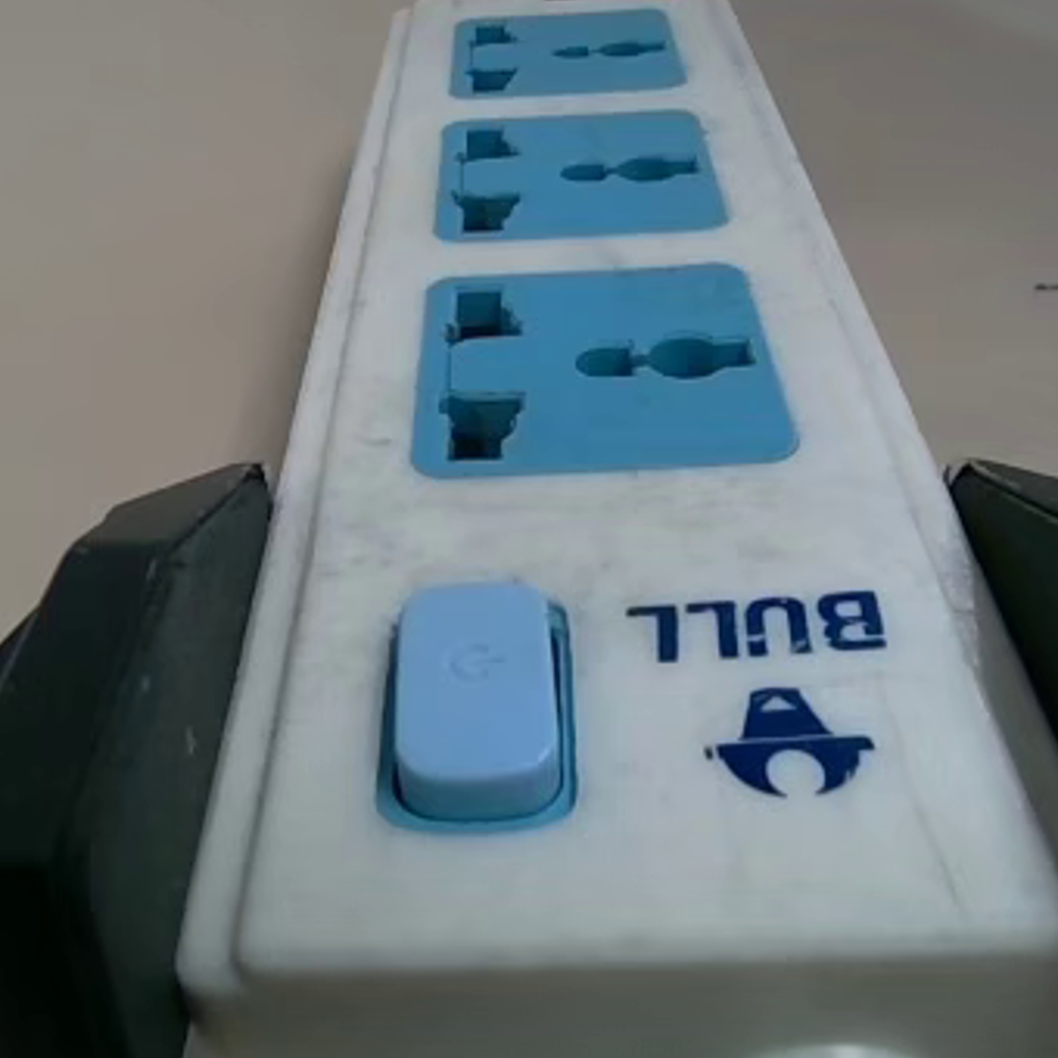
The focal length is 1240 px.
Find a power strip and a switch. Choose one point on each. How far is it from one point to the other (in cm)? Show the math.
Power strip: at (645, 801), depth ≈ 7.6 cm
Switch: at (477, 732), depth ≈ 7.7 cm
Offset across the image ≈ 1.1 cm
Depth offset = 7.7 − 7.6 = 0.1 cm
Distance = √(offset across the image² + depth offset²) = √(1.1² + 0.1²) = 1.1 cm
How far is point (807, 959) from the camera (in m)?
0.07
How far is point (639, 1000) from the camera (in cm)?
7.1
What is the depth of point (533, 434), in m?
0.11
